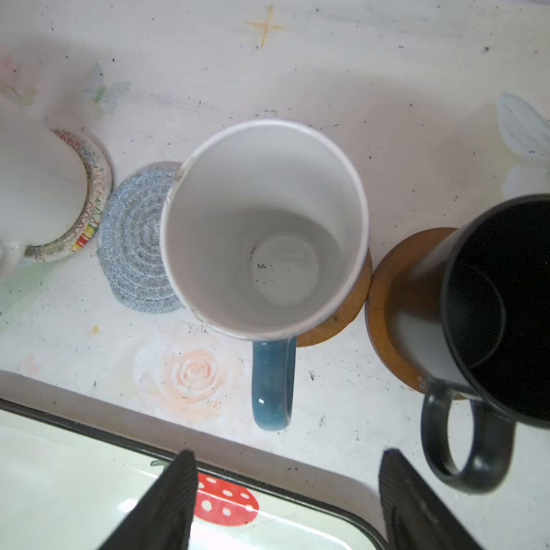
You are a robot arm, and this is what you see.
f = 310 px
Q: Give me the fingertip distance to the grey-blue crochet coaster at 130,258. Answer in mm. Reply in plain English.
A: The grey-blue crochet coaster at 130,258 is located 203 mm from the end effector's fingertips.
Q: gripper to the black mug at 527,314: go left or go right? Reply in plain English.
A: Relative to the end effector, the black mug at 527,314 falls on the right.
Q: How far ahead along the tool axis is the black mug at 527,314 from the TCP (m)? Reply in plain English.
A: Ignoring sideways offset, the black mug at 527,314 is ahead of the fingertips along the approach axis by 0.089 m.
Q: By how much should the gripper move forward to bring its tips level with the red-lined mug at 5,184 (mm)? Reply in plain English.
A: The axial distance from the jaws to the red-lined mug at 5,184 is 128 mm.
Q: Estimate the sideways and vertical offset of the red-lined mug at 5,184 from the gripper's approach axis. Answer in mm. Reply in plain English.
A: In the end effector's frame, pointing the fingers straight at the red-lined mug at 5,184 calls for a shift of 164 mm to the left and 59 mm up.
